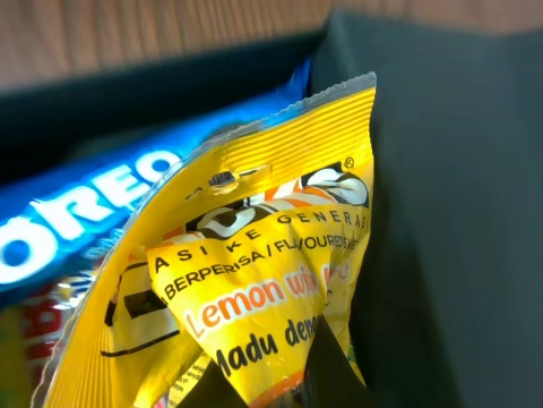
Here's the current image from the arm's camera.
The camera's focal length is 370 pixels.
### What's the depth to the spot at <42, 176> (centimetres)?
18.2

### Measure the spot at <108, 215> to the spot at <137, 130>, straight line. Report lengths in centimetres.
4.8

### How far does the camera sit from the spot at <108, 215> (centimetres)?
18.0

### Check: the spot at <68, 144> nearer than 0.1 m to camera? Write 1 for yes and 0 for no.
0

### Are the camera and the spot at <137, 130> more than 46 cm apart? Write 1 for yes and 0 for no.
0

